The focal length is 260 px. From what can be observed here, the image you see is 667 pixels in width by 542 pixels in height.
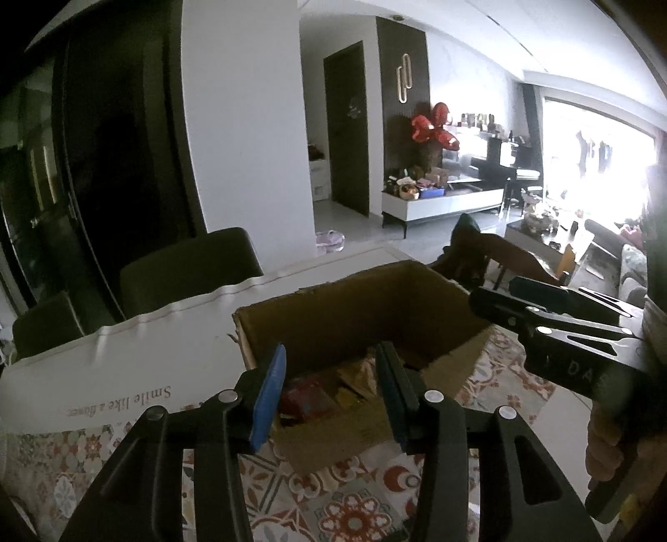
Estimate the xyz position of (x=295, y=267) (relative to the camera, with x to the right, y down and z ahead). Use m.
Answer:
(-0.086, -0.041, 0.632)

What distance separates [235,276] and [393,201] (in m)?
2.08

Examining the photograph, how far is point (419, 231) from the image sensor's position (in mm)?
2536

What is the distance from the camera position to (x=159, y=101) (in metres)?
0.81

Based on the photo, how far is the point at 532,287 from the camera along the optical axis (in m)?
0.15

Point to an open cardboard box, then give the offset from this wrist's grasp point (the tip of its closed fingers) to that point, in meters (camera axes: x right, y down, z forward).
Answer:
(358, 316), offset (0.037, 0.008, 0.200)

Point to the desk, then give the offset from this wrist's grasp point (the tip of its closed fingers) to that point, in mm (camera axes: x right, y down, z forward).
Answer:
(175, 341), offset (-304, 79, 297)

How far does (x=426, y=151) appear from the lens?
2.33m

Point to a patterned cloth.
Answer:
(358, 513)

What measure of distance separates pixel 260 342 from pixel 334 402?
11.4 cm

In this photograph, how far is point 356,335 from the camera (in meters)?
0.35

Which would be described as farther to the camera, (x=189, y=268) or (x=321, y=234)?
(x=321, y=234)

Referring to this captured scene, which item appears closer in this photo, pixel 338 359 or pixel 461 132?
pixel 338 359

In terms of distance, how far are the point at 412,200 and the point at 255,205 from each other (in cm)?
150.7

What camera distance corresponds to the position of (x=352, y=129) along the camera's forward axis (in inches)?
103.62

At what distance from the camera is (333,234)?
192.1 centimetres

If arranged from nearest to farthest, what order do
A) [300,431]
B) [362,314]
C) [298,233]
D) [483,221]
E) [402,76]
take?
[300,431] < [362,314] < [298,233] < [402,76] < [483,221]

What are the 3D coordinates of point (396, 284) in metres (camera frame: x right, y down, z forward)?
(0.088, 0.002, 0.334)

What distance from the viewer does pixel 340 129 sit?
2.83 meters

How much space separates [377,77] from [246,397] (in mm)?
2732
